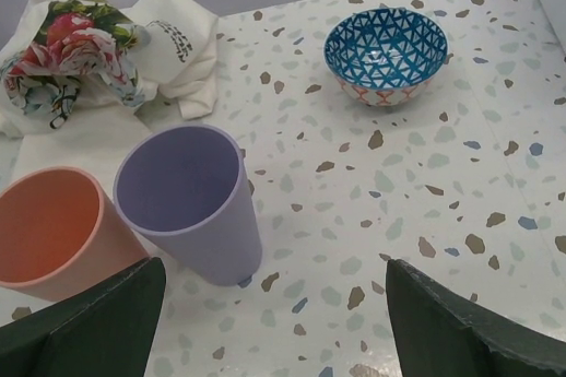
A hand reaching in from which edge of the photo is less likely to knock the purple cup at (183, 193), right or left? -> right
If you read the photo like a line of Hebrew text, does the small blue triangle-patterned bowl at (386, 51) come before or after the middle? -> before
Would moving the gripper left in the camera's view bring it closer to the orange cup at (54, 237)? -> yes
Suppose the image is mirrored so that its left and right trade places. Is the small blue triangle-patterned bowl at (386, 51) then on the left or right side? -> left
